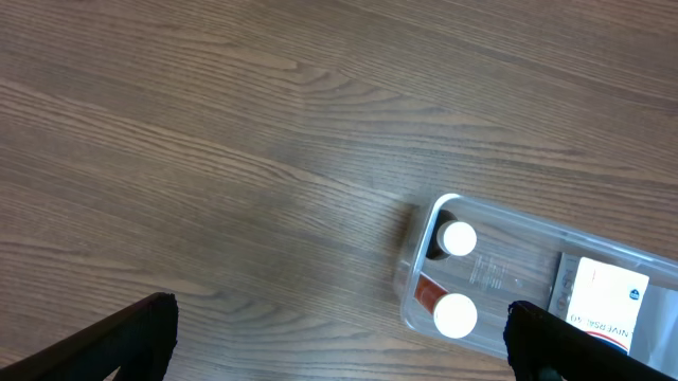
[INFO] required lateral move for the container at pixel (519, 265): right
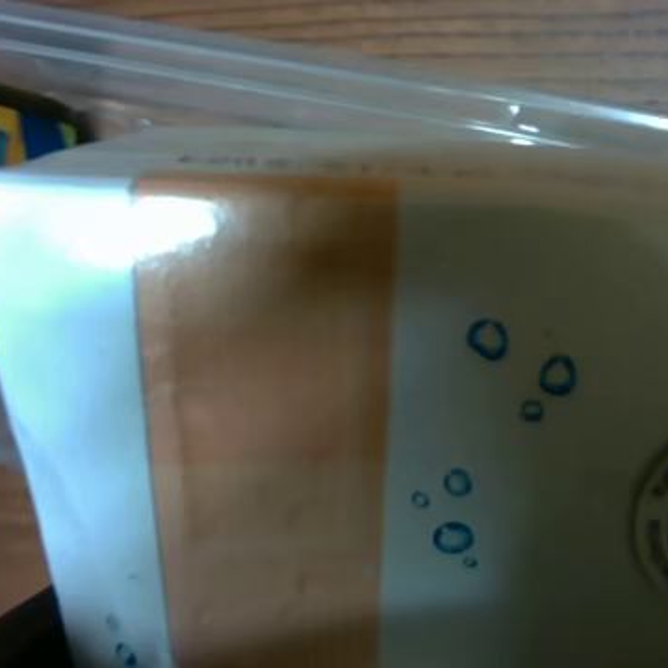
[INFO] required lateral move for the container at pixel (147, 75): left
